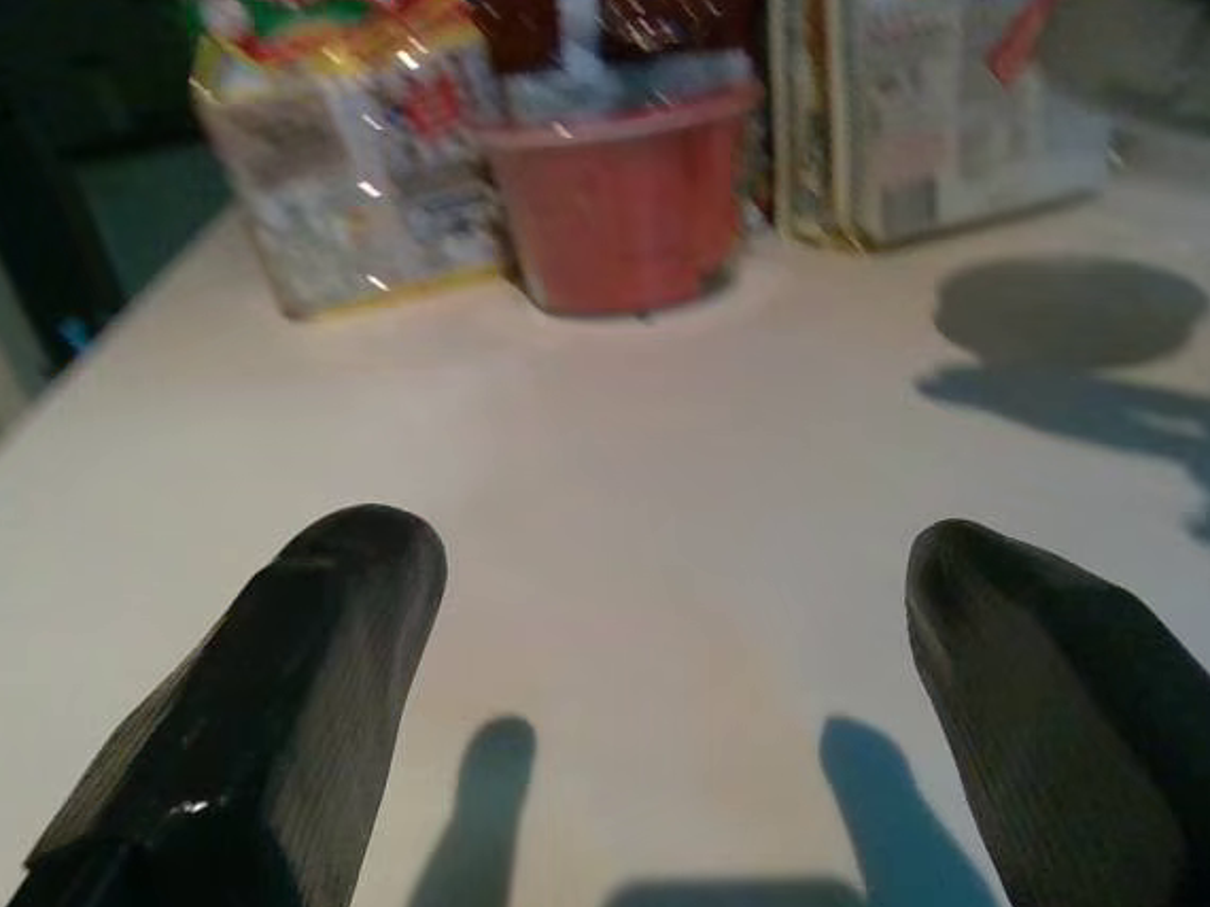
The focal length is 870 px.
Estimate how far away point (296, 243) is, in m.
0.442
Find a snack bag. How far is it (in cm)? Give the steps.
Location: (342, 86)
Edges: (225, 163), (498, 100)
Size in pixels = sqrt((498 - 225)^2 + (163 - 100)^2) = 280 px
True size ≈ 13.7 cm
Depth = focal length * true size / size in pixels = 870 * 13.7 / 280 = 42.6 cm
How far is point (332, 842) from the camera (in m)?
0.072
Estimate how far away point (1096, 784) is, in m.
0.067
